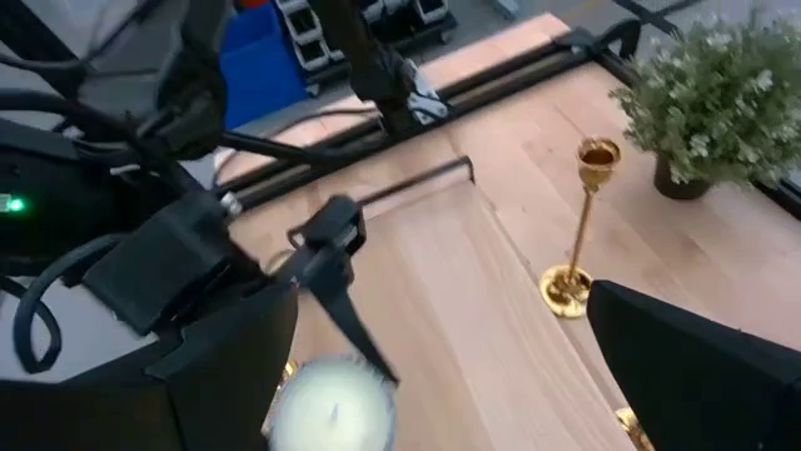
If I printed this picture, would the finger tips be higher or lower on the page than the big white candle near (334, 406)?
Higher.
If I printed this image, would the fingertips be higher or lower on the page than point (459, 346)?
Higher.
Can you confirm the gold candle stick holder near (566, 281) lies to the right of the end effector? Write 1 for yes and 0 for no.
1
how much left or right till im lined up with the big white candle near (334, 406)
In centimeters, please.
4.4 centimeters to the left.
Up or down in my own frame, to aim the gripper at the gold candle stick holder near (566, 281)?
Down.
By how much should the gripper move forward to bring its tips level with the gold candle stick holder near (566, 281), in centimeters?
~33.7 centimeters.
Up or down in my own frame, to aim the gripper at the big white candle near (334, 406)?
Down.
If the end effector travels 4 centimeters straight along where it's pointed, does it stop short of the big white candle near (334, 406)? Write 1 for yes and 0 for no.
1
